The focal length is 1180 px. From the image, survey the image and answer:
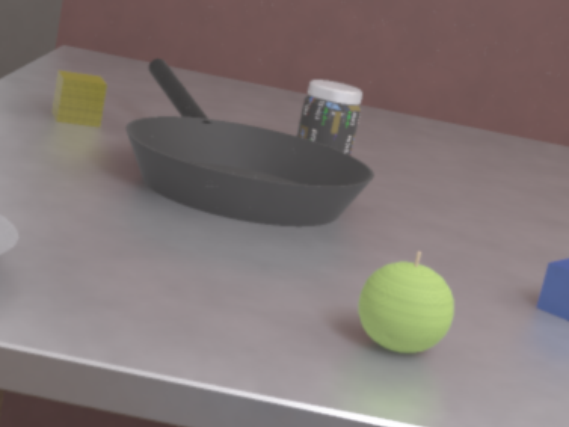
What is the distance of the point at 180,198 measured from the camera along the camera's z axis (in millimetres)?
1054

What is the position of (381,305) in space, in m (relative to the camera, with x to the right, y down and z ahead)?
(0.063, 0.061, 0.782)

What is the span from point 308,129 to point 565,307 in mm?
420

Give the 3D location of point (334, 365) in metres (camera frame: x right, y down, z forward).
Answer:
(0.032, 0.097, 0.757)

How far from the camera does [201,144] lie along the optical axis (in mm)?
1218

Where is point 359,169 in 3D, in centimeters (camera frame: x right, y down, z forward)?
(7.4, -4.3, 116.4)

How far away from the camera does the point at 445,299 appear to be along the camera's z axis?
788mm

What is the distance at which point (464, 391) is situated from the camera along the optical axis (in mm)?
761

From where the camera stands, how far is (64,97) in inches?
50.26

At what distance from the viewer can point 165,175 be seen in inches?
41.35

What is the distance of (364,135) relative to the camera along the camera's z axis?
1.58 metres

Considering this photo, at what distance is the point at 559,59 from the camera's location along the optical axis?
5.904 ft

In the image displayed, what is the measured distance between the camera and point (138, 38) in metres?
1.81
